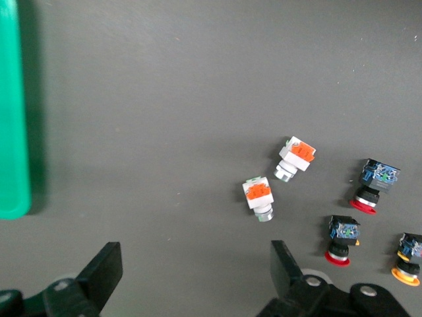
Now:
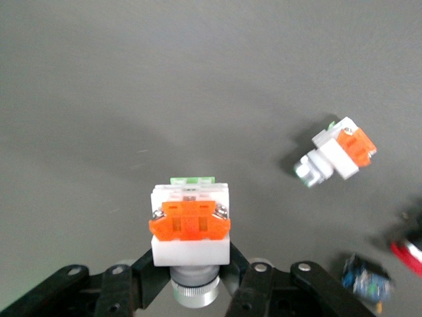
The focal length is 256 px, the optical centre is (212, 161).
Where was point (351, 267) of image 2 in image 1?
[332, 225]
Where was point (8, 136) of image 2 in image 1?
[87, 211]
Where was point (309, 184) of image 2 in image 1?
[286, 180]
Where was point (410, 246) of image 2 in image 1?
[359, 199]
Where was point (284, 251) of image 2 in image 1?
[288, 229]
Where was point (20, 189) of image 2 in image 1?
[100, 245]
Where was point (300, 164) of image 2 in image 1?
[277, 170]
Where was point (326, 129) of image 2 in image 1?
[285, 146]
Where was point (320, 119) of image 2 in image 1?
[279, 141]
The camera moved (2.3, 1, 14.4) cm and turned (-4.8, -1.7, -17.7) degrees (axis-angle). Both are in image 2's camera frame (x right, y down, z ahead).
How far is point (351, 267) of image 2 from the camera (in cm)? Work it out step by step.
Match in image 1: (332, 225)
Lens distortion: small
Without the rotation = (332, 225) rotated by (4.8, 1.7, 17.7) degrees = (317, 238)
Parallax in x = 317 - 351 = -34 px
Pixels from centre = 317 - 212 = 105 px
Depth = (focal length * move right - pixels from centre * move ahead) / parallax = (256 * 2.3 - 105 * 14.4) / (-34) = (588.8 - 1512) / (-34) = -923.2 / (-34) = 27.2 cm
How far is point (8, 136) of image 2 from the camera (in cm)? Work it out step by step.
Match in image 1: (87, 211)
Lens distortion: small
Without the rotation = (87, 211) rotated by (4.8, 1.7, 17.7) degrees = (91, 151)
Parallax in x = 91 - 8 = 83 px
Pixels from centre = 91 - 212 = -121 px
Depth = (focal length * move right - pixels from centre * move ahead) / parallax = (256 * 2.3 - (-121) * 14.4) / 83 = (588.8 - (-1742.4)) / 83 = 2331.2 / 83 = 28.1 cm
